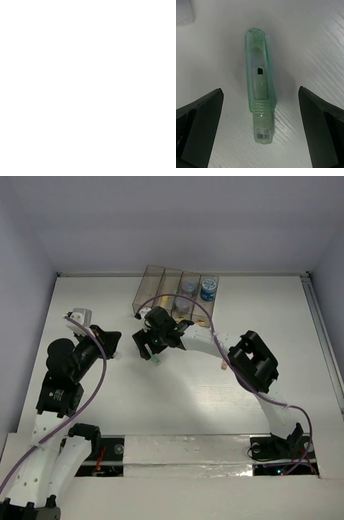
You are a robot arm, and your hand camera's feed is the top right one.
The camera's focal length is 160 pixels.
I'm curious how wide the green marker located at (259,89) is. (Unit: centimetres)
About 2.7 cm.
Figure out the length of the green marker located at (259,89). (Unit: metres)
About 0.117 m.
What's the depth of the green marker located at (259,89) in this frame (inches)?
About 6.4 in.
